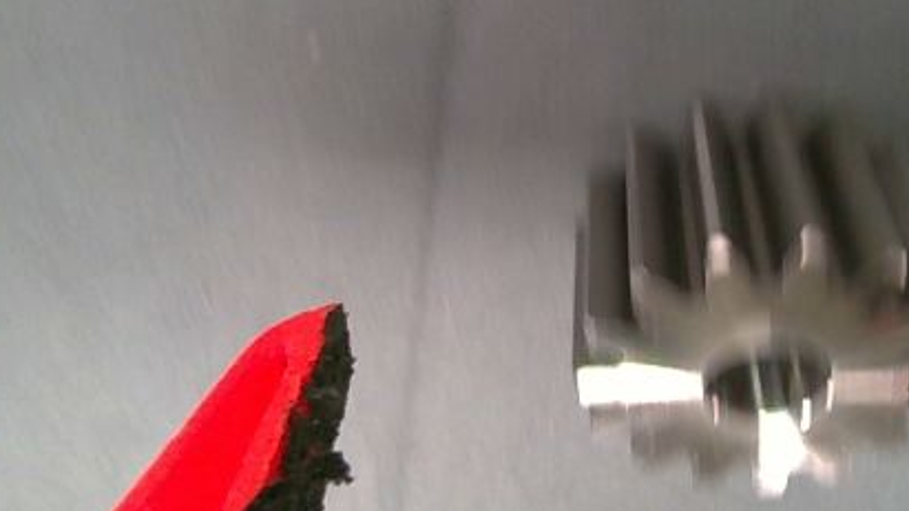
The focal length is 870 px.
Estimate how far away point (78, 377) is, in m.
0.169
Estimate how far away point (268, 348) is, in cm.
8.6
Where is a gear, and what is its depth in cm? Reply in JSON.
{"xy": [761, 284], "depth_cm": 10.4}
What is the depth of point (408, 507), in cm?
19.4
